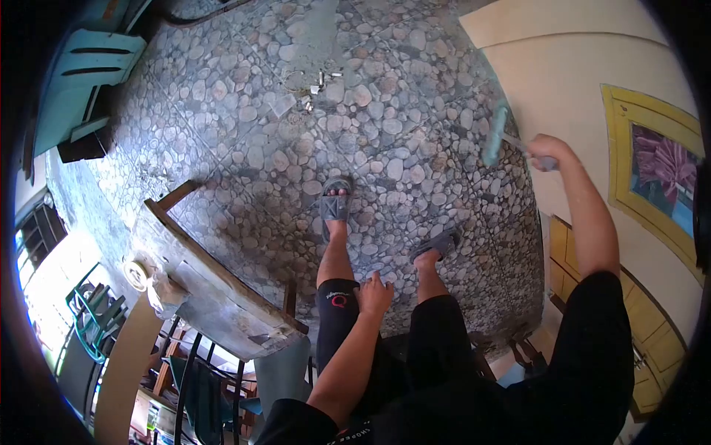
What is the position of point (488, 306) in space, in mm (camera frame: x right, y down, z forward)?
(1050, 756, 1613)

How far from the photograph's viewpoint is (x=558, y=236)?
125.2 cm

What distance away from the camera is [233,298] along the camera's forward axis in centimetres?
70.2

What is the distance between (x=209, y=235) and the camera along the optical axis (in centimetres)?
91.9

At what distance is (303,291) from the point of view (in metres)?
1.151

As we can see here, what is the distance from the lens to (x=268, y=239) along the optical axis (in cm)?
98.4

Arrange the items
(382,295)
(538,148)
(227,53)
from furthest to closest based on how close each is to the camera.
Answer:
(227,53)
(382,295)
(538,148)

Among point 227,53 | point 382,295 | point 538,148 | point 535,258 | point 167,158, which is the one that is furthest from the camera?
point 535,258

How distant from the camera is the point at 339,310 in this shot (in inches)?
19.63

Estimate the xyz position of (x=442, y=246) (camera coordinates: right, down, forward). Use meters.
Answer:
(0.388, 0.149, 1.085)

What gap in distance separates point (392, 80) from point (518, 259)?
1.501 metres

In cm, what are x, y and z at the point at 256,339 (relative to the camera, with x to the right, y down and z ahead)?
(-48.1, 54.9, 82.9)

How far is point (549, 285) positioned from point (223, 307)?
2674mm

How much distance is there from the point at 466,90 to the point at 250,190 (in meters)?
1.035

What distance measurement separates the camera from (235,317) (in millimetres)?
750

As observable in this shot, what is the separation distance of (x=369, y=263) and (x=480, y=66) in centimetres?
111.5

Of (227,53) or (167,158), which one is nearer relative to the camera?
(227,53)

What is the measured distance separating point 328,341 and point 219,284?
1.556 ft

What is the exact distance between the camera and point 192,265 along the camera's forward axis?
0.611 meters

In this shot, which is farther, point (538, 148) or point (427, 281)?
point (427, 281)

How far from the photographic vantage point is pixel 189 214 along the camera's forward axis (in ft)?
2.843

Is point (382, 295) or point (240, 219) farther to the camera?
point (240, 219)

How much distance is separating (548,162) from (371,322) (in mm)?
497
